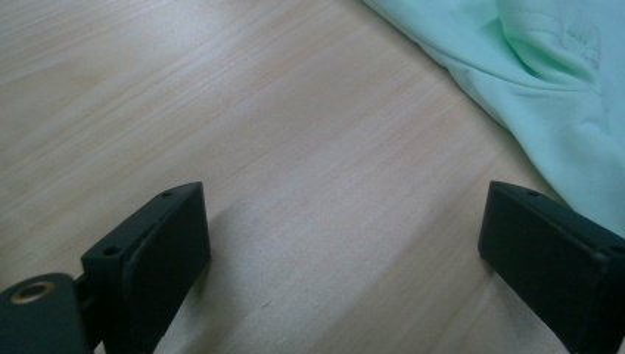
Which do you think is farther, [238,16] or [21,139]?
[238,16]

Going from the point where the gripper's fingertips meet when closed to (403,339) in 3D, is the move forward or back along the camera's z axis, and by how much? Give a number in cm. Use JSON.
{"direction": "back", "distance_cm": 2.2}

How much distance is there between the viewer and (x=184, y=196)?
7.7 centimetres

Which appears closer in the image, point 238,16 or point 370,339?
point 370,339

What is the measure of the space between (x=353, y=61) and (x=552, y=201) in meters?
0.094

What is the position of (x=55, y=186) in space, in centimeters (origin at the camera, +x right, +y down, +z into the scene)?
(-9.1, 0.3, 11.2)

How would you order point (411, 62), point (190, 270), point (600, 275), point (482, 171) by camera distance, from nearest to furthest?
point (600, 275) → point (190, 270) → point (482, 171) → point (411, 62)

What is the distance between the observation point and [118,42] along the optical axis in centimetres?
14.4

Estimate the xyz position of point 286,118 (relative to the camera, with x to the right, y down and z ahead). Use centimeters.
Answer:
(-1.0, -2.3, 12.6)

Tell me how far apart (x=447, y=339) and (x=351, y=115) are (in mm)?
82

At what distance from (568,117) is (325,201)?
0.088 m

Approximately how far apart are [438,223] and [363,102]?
55 mm

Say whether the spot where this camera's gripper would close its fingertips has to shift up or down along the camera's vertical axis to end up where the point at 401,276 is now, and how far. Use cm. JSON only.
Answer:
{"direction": "down", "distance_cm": 2.3}

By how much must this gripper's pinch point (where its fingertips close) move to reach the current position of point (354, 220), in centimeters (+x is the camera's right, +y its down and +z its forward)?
(0.4, 0.7, -0.6)

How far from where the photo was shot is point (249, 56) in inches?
5.53

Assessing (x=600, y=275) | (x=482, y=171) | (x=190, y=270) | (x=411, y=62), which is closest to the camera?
(x=600, y=275)

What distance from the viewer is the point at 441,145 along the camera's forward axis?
0.120m

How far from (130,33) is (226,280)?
0.406ft

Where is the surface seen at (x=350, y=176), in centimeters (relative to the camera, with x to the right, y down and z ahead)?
(1.3, 0.0, 11.4)

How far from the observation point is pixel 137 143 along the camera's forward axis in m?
0.120

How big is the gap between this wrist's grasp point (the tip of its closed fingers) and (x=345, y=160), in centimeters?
1.4

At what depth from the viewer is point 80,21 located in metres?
0.150

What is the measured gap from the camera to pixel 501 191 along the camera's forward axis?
0.267ft

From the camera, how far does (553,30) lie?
117 millimetres

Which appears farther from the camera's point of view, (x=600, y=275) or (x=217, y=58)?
(x=217, y=58)

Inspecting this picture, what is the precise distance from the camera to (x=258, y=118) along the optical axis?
126 millimetres

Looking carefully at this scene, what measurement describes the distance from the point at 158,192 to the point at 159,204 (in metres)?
0.042
